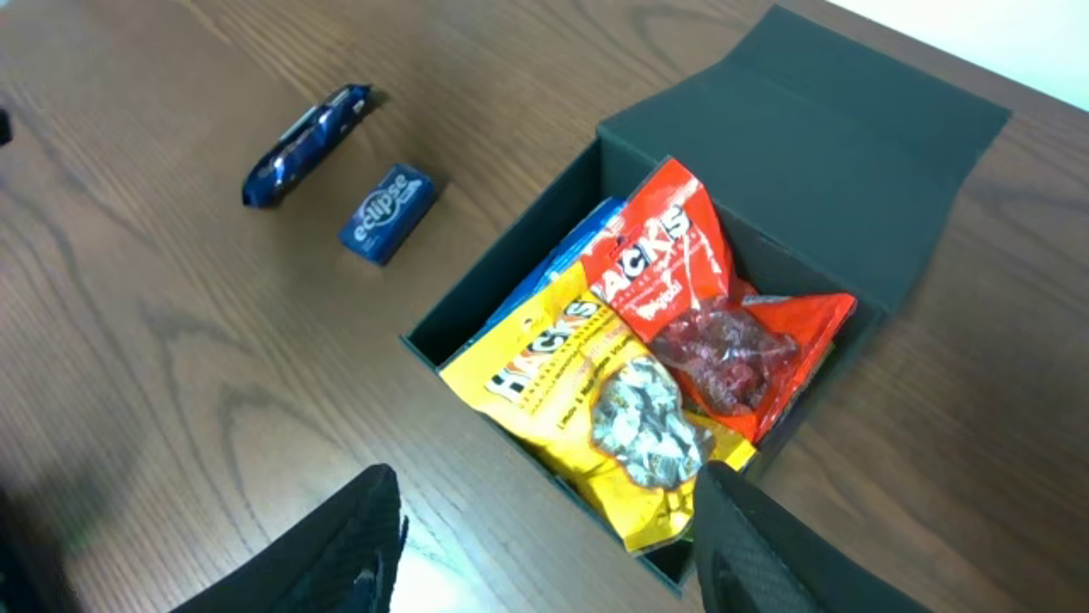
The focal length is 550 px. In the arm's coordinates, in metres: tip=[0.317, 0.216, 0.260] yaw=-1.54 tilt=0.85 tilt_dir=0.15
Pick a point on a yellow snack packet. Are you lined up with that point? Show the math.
Yellow snack packet: at (562, 375)
Going straight down, the gripper lands at: (598, 533)
Error right in the image ≈ -0.014 m
Error up in the image ≈ 0.077 m
Image right, in the arm's axes = (cos(yaw), sin(yaw)) = (cos(-1.54), sin(-1.54)) = (0.031, -1.000)
Image up, in the arm's axes = (-sin(yaw), cos(yaw)) = (1.000, 0.031)
Move = error right · image right + error up · image up = -0.014 · (0.031, -1.000) + 0.077 · (1.000, 0.031) = (0.077, 0.016) m
Target = tip + move = (0.317, 0.216) + (0.077, 0.016) = (0.394, 0.232) m
Distance to move = √(0.077² + 0.016²) = 0.079 m
Lined up (within 0.02 m)? 0.079 ≥ 0.02, so no
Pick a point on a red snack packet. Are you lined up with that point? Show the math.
Red snack packet: at (742, 343)
Going straight down, the gripper lands at: (598, 533)
Error right in the image ≈ 0.087 m
Error up in the image ≈ 0.098 m
Image right, in the arm's axes = (cos(yaw), sin(yaw)) = (cos(-1.54), sin(-1.54)) = (0.031, -1.000)
Image up, in the arm's axes = (-sin(yaw), cos(yaw)) = (1.000, 0.031)
Move = error right · image right + error up · image up = 0.087 · (0.031, -1.000) + 0.098 · (1.000, 0.031) = (0.101, -0.084) m
Target = tip + move = (0.317, 0.216) + (0.101, -0.084) = (0.418, 0.132) m
Distance to move = √(0.101² + (-0.084)²) = 0.131 m
Lined up (within 0.02 m)? 0.131 ≥ 0.02, so no
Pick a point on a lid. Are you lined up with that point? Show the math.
Lid: at (829, 142)
Going straight down, the gripper lands at: (598, 533)
Error right in the image ≈ 0.185 m
Error up in the image ≈ 0.274 m
Image right, in the arm's axes = (cos(yaw), sin(yaw)) = (cos(-1.54), sin(-1.54)) = (0.031, -1.000)
Image up, in the arm's axes = (-sin(yaw), cos(yaw)) = (1.000, 0.031)
Move = error right · image right + error up · image up = 0.185 · (0.031, -1.000) + 0.274 · (1.000, 0.031) = (0.280, -0.177) m
Target = tip + move = (0.317, 0.216) + (0.280, -0.177) = (0.597, 0.039) m
Distance to move = √(0.280² + (-0.177)²) = 0.331 m
Lined up (within 0.02 m)? 0.331 ≥ 0.02, so no
